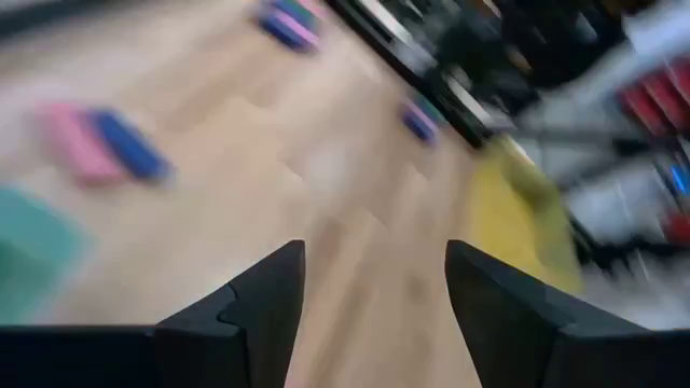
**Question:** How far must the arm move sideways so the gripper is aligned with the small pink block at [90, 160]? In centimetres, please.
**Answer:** It comes to 22 cm to the left.

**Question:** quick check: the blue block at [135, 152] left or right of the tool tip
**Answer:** For the blue block at [135, 152], it's left.

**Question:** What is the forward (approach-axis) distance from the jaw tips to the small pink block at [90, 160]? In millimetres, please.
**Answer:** Approx. 172 mm.

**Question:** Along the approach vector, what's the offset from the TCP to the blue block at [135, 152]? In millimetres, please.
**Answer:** About 199 mm, forward only.

